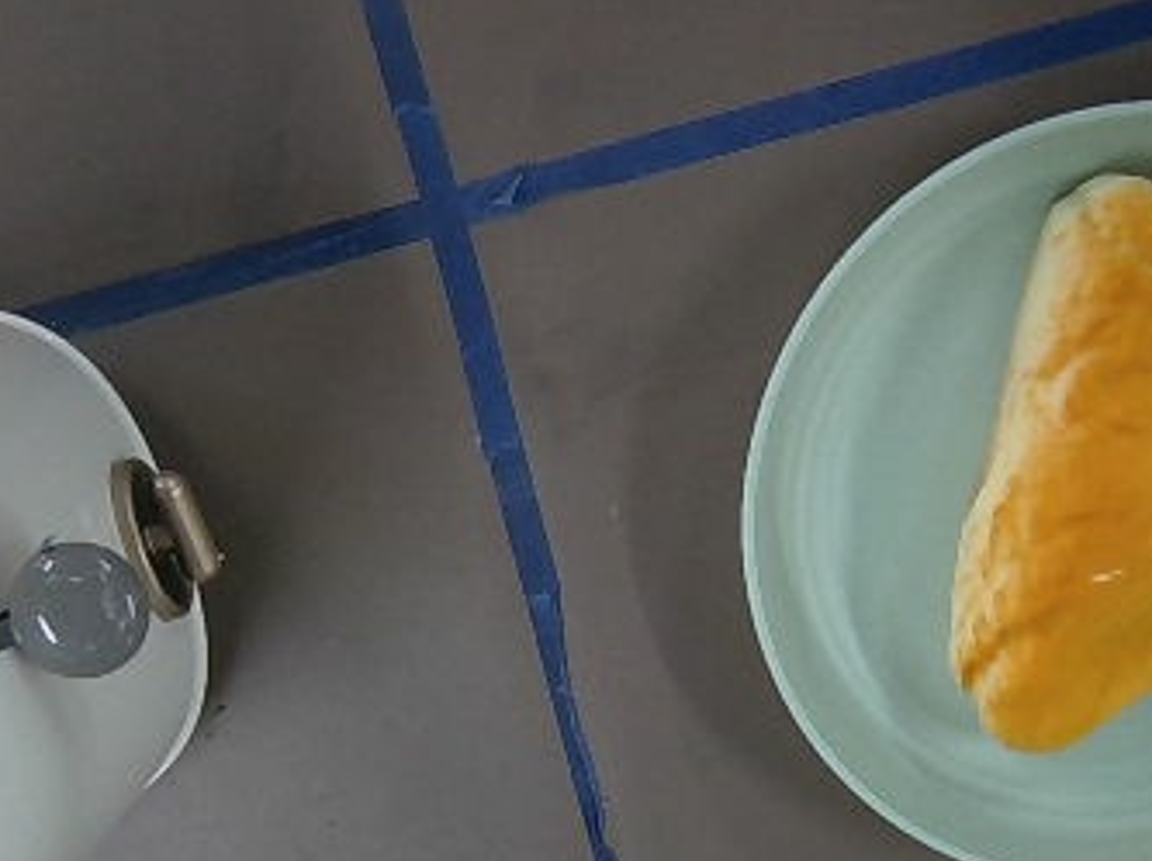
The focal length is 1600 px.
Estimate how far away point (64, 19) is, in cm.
39.2
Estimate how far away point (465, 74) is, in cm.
39.6
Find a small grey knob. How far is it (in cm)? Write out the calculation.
Position in the image: (77, 613)
Edge pixels: (11, 585), (144, 634)
Size in the image = sqrt((144 - 11)^2 + (634 - 585)^2) = 142 px
Actual size: about 2.5 cm
Depth = focal length * actual size / size in the image = 1600 * 2.5 / 142 = 28.2 cm
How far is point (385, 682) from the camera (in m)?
0.43
